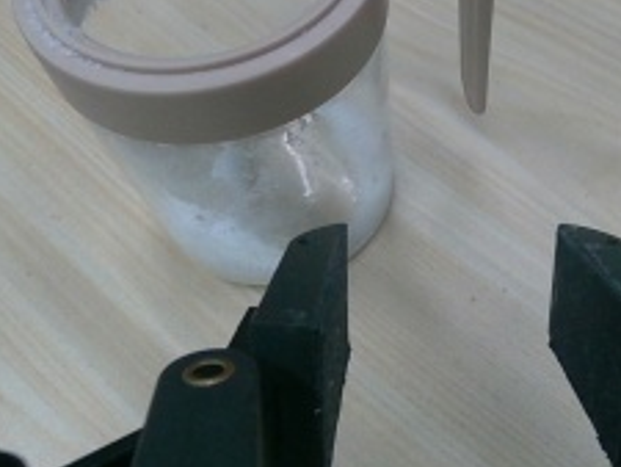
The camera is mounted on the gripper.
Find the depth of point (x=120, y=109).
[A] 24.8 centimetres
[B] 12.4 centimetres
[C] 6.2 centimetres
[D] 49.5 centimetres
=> [B] 12.4 centimetres
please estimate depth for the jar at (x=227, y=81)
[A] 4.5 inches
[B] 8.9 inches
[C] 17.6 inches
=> [A] 4.5 inches
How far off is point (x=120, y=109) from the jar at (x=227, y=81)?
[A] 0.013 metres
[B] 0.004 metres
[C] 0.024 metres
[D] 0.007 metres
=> [C] 0.024 metres
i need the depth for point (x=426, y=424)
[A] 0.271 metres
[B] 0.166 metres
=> [B] 0.166 metres
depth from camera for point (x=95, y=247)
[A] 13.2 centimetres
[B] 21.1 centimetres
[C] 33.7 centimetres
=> [B] 21.1 centimetres
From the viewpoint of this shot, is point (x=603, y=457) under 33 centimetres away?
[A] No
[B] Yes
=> [B] Yes
